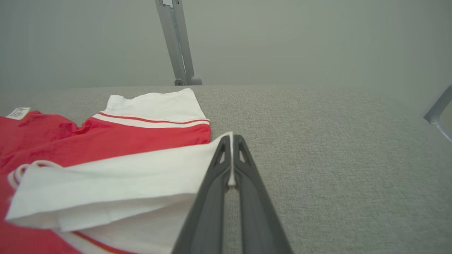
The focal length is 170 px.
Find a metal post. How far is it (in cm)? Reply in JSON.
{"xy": [176, 42], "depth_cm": 54.3}
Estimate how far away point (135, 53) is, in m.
0.568
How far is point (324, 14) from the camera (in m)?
0.451
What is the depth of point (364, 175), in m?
0.176
